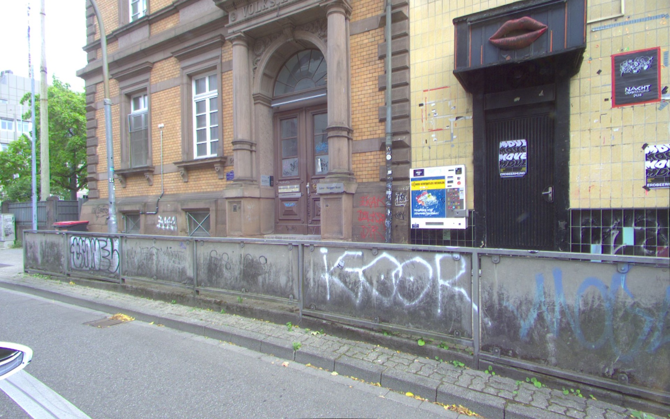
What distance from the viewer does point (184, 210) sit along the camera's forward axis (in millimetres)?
9396

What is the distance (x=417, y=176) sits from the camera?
235 inches

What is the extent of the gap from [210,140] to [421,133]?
5969 millimetres

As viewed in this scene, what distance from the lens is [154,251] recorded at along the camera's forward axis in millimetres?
5844

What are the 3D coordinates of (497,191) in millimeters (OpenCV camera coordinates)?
(2818, -410, 5976)

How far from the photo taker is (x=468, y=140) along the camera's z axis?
603cm

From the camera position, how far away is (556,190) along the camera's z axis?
5557mm

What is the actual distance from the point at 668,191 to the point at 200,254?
6.80m

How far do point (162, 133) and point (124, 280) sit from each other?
524 cm

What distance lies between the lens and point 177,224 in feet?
31.3

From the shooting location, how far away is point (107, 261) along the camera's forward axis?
21.7ft

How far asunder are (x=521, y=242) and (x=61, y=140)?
29.8 m

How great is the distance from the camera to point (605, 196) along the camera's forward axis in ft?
16.9

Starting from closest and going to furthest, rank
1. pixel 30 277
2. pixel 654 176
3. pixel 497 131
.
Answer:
pixel 654 176 < pixel 497 131 < pixel 30 277

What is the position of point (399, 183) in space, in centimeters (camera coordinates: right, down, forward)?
(124, -60, 663)

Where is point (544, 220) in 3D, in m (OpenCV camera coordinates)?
(3.46, 0.07, 5.68)

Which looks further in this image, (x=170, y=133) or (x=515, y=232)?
(x=170, y=133)

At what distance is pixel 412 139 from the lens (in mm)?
6517

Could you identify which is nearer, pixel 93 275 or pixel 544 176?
pixel 544 176

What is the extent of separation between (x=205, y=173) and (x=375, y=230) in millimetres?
5241

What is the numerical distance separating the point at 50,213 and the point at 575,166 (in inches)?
653

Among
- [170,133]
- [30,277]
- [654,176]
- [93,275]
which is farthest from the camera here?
[170,133]
